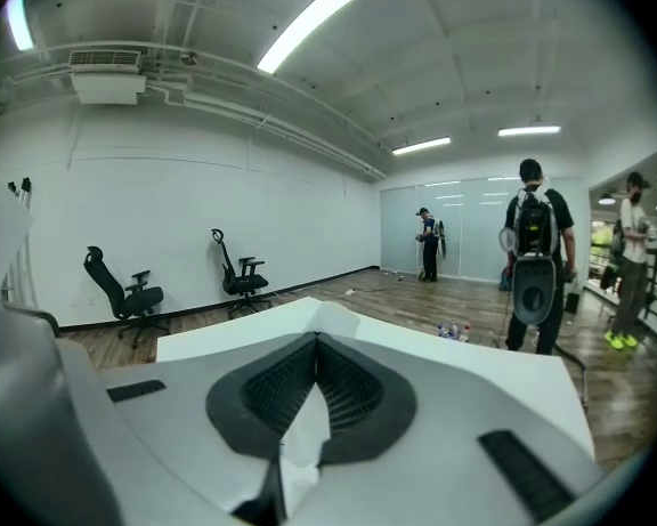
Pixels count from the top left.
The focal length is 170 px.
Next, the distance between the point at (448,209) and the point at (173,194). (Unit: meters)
5.20
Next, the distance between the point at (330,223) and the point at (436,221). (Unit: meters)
2.45
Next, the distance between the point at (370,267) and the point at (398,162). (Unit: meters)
3.03
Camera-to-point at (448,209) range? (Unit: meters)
3.51
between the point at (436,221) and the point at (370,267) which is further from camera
point at (370,267)
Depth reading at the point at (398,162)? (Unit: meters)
4.13
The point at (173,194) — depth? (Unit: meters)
1.64
